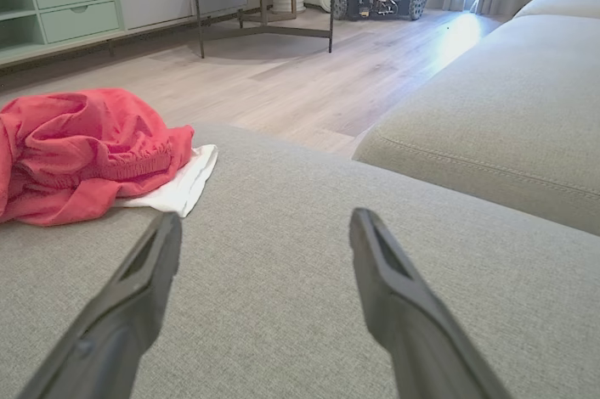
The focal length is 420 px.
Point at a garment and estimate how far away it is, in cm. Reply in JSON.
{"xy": [75, 150], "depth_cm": 36.6}
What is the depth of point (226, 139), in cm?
54.4
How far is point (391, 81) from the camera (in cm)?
188.5
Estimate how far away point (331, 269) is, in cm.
30.6
